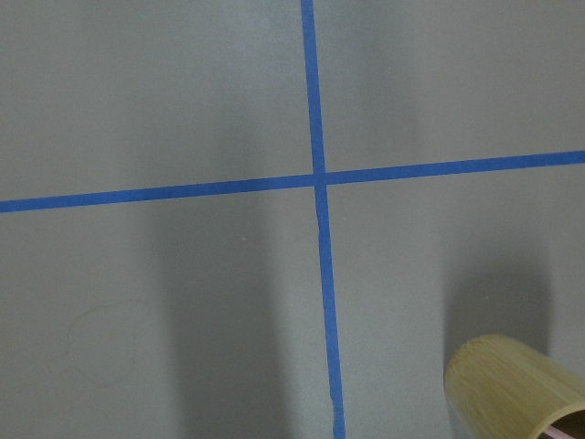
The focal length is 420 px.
> Depth of the point at (2, 32) from the viewer?
roughly 36.1 centimetres
> How far is the point at (2, 32) to the point at (494, 105)?
roughly 41.7 centimetres
> The point at (143, 372) is how far from the camera?
roughly 35.9 centimetres
